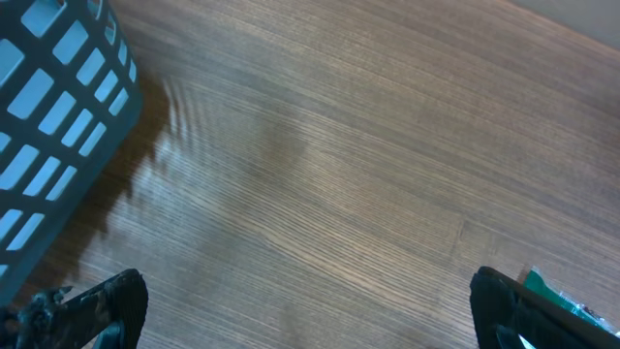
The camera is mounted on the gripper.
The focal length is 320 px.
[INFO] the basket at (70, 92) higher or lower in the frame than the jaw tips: higher
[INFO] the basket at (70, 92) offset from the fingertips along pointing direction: 117 millimeters
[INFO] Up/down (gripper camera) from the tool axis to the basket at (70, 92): up
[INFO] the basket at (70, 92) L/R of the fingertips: left
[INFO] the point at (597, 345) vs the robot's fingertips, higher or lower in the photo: lower
